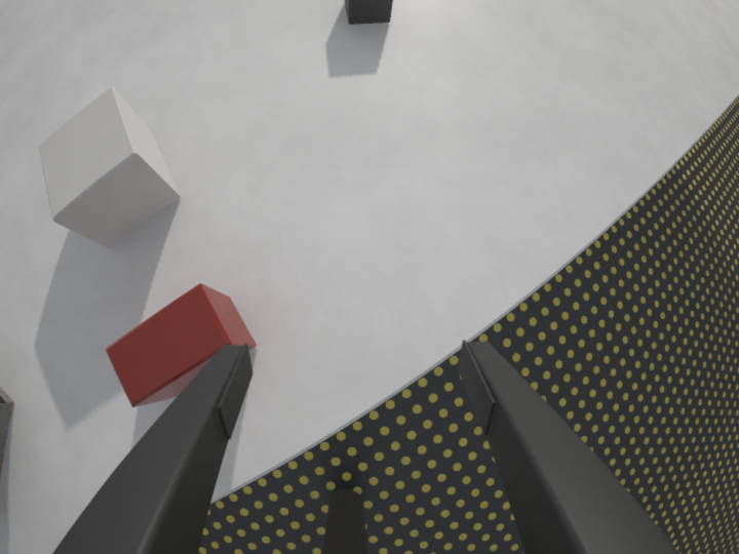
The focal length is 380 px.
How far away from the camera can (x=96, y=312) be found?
0.608ft

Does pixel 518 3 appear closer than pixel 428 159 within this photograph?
No

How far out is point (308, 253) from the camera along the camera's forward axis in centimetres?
19.9

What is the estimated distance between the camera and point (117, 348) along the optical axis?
0.140 m

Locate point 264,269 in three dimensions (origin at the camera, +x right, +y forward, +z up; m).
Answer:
(-0.056, 0.196, 0.004)

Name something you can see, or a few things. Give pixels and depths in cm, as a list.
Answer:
- block (176, 345): 14.2 cm

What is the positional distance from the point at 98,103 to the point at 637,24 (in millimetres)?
483

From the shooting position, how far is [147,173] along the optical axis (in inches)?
6.43

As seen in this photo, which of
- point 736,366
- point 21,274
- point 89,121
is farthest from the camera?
point 736,366

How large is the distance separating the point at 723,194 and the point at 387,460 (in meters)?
1.774

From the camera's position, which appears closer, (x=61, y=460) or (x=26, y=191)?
(x=61, y=460)

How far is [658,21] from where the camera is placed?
0.899ft

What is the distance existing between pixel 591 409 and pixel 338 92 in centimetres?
111.1

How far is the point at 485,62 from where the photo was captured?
0.763 feet

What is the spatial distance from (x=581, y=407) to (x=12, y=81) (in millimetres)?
1342

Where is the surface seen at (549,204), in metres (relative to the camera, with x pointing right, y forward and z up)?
(0.112, 0.213, 0.045)

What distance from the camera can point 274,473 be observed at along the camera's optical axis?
86.5 cm

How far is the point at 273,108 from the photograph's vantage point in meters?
0.215
